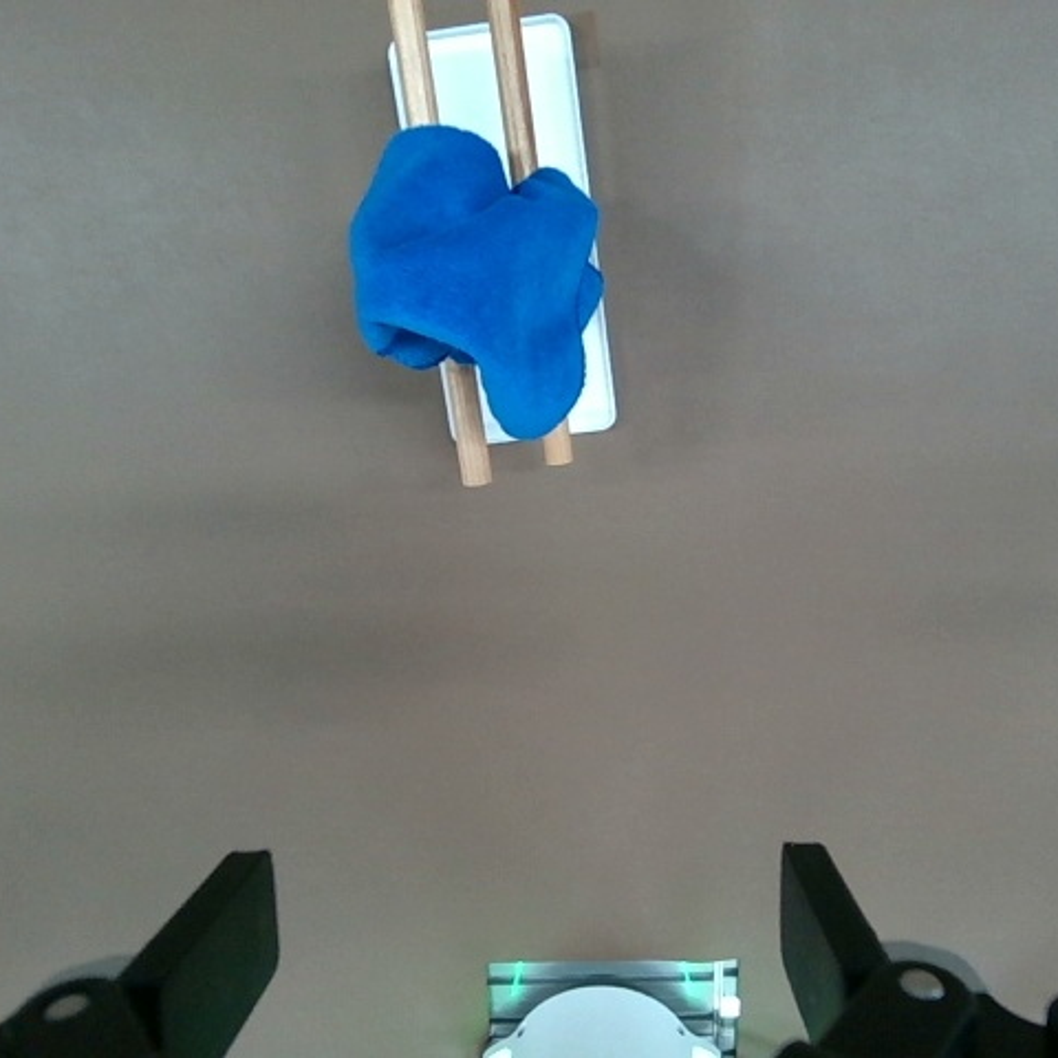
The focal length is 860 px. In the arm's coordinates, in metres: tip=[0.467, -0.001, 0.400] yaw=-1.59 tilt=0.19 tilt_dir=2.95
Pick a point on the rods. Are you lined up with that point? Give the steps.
Rods: at (470, 430)
Going straight down, the gripper lands at: (590, 463)
Offset right in the picture: about -0.055 m
Offset up in the picture: about 0.042 m
Picture right, in the arm's axes = (cos(yaw), sin(yaw)) = (cos(-1.59), sin(-1.59)) = (-0.019, -1.000)
Picture up, in the arm's axes = (-sin(yaw), cos(yaw)) = (1.000, -0.019)
Move = offset right * picture right + offset up * picture up = -0.055 * (-0.019, -1.000) + 0.042 * (1.000, -0.019) = (0.043, 0.054) m
New position = tip + move = (0.467, -0.001) + (0.043, 0.054) = (0.510, 0.053) m
Distance to move = sqrt(0.043^2 + 0.054^2) = 0.069 m
Lined up (within 0.02 m)? 0.069 >= 0.02, so no
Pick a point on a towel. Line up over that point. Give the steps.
Towel: at (470, 276)
Going straight down, the gripper lands at: (590, 463)
Offset right in the picture: about -0.039 m
Offset up in the picture: about 0.113 m
Picture right, in the arm's axes = (cos(yaw), sin(yaw)) = (cos(-1.59), sin(-1.59)) = (-0.019, -1.000)
Picture up, in the arm's axes = (-sin(yaw), cos(yaw)) = (1.000, -0.019)
Move = offset right * picture right + offset up * picture up = -0.039 * (-0.019, -1.000) + 0.113 * (1.000, -0.019) = (0.114, 0.037) m
New position = tip + move = (0.467, -0.001) + (0.114, 0.037) = (0.581, 0.036) m
Distance to move = sqrt(0.114^2 + 0.037^2) = 0.120 m
Lined up already (within 0.02 m)? 0.120 >= 0.02, so no
